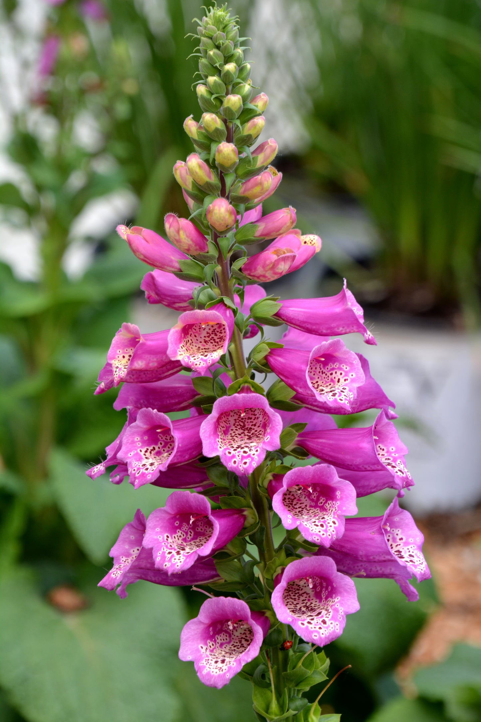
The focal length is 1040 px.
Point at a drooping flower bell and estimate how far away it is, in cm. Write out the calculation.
Pixel: (382, 549)
Edge pixels: (320, 548), (424, 558)
Span in pixels = √((424 − 320)² + (558 − 548)²) = 104 px
Real span ≈ 4.7 cm
Depth = focal length × real span / span in pixels = 1040 × 4.7 / 104 = 47.0 cm
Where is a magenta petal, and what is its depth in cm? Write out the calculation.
Pixel: (326, 315)
Edge pixels: (279, 310), (363, 320)
Span in pixels = √((363 − 279)² + (320 − 310)²) = 85 px
Real span ≈ 3.9 cm
Depth = focal length × real span / span in pixels = 1040 × 3.9 / 85 = 47.7 cm
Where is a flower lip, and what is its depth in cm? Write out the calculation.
Pixel: (314, 599)
Edge pixels: (293, 561), (336, 638)
Span in pixels = √((336 − 293)² + (638 − 561)²) = 88 px
Real span ≈ 3.7 cm
Depth = focal length × real span / span in pixels = 1040 × 3.7 / 88 = 43.7 cm
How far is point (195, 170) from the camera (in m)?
0.453
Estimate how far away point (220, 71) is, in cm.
45.6
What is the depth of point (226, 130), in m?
0.456
